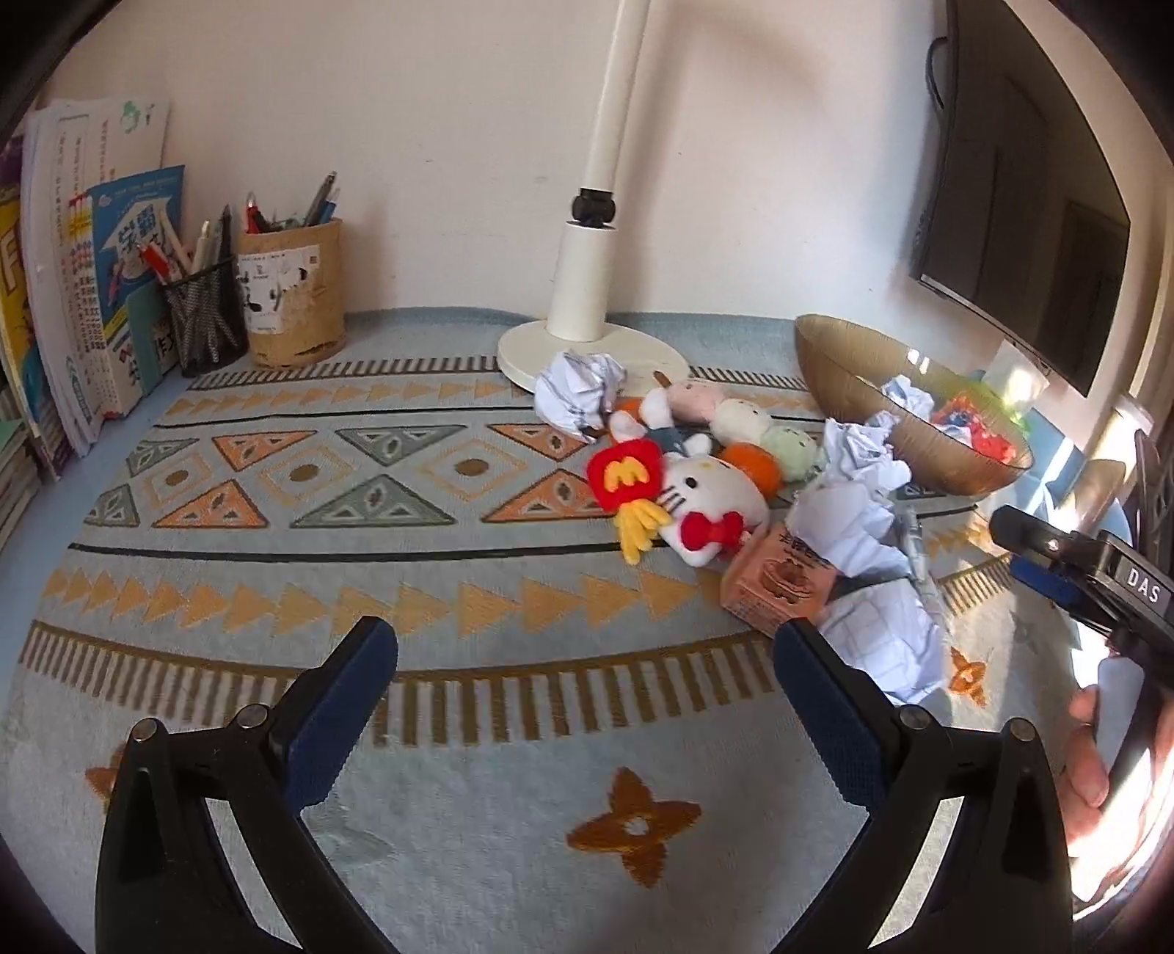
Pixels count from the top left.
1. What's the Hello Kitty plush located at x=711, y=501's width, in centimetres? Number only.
5.3
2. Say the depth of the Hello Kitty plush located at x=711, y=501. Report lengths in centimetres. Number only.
19.8
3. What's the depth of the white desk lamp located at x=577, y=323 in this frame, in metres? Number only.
0.363
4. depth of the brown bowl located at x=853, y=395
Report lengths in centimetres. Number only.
27.3
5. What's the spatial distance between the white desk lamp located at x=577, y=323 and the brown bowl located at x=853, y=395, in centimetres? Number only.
22.9
